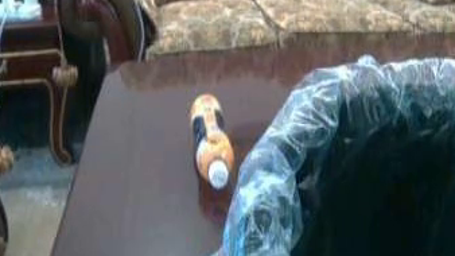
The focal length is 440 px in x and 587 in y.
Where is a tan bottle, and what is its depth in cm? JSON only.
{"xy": [214, 152], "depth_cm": 74.7}
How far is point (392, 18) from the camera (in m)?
1.83
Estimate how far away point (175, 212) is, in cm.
72.6
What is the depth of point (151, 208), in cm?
73.8
